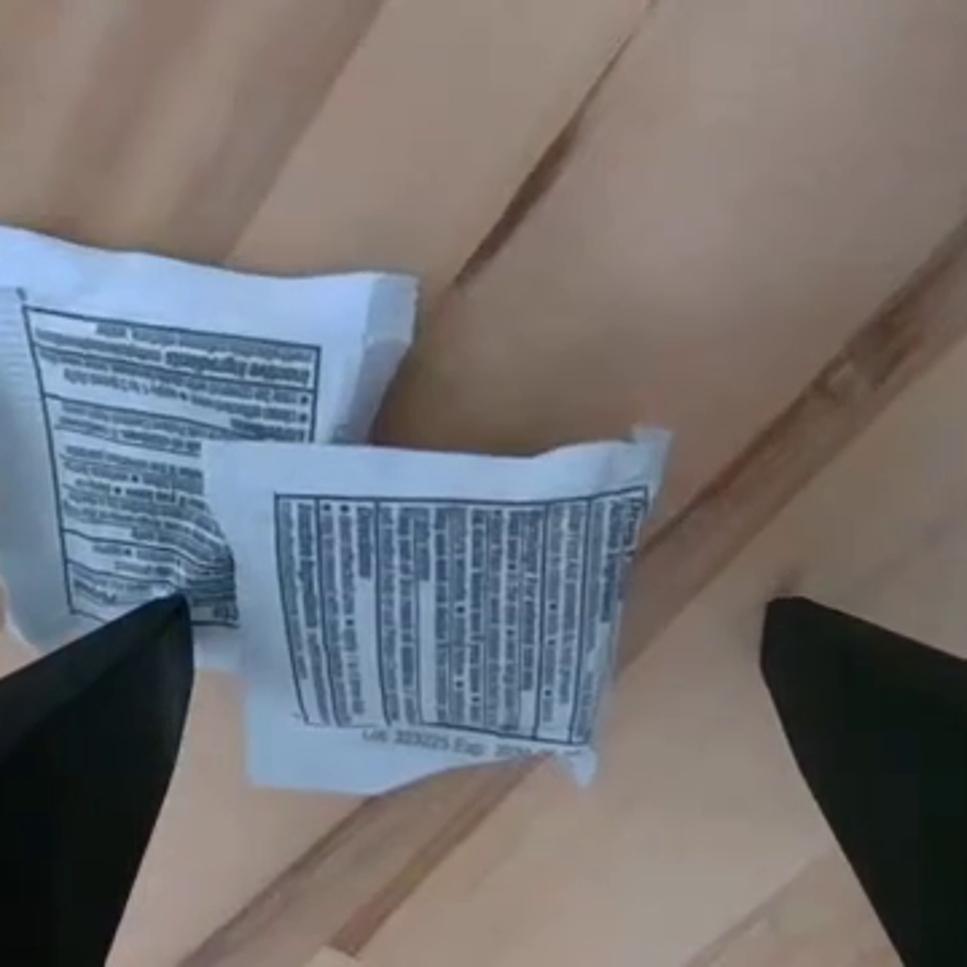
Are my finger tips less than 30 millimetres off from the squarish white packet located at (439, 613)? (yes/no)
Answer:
Yes.
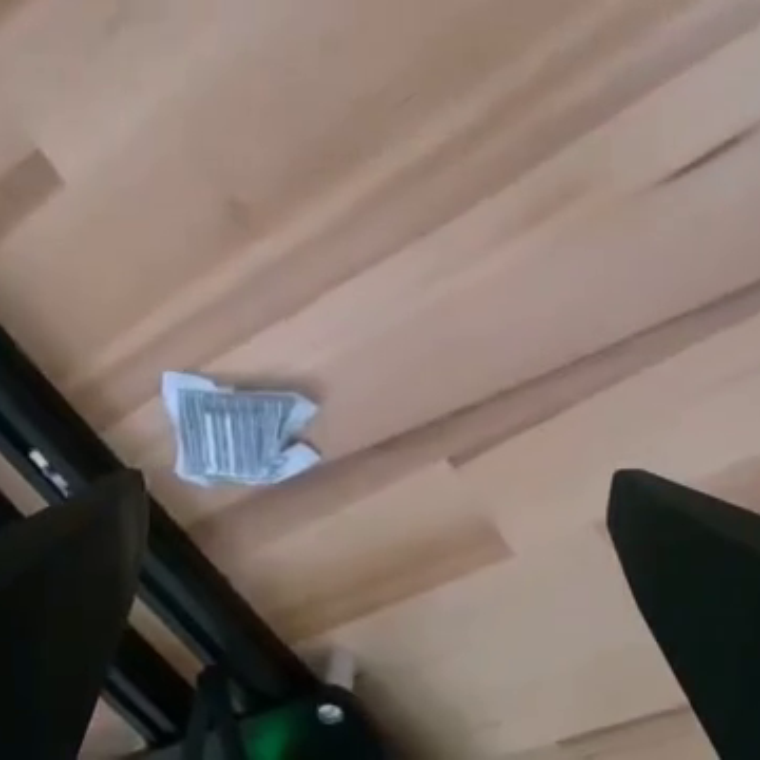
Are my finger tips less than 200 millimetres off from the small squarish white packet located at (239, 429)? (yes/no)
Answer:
Yes.
